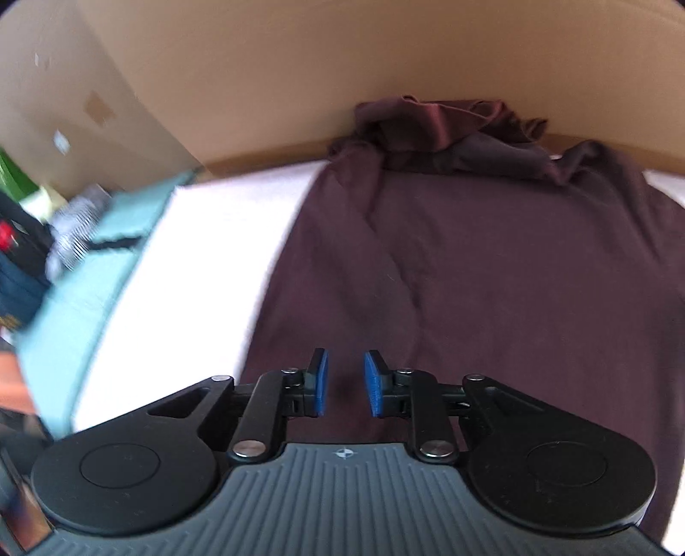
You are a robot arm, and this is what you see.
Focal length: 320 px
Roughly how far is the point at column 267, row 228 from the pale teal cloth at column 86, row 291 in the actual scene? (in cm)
That's roughly 44 cm.
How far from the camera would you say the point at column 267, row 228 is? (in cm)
35 cm, roughly.
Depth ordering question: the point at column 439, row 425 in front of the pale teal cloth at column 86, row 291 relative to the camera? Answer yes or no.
yes
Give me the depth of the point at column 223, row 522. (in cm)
Maybe 4 cm.
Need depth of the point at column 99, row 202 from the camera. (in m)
Close to 0.59 m.
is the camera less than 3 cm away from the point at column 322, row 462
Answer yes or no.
no
